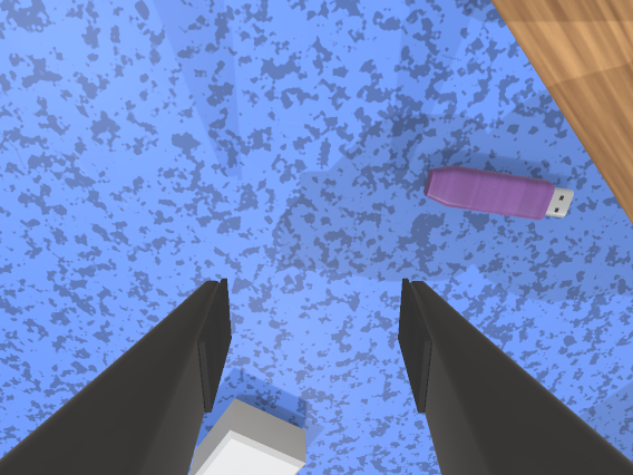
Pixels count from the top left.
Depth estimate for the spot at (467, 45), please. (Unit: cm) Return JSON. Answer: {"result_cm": 12.5}
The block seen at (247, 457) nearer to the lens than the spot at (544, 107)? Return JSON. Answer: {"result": false}
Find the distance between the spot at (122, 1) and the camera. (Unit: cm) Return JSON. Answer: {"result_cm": 11.8}
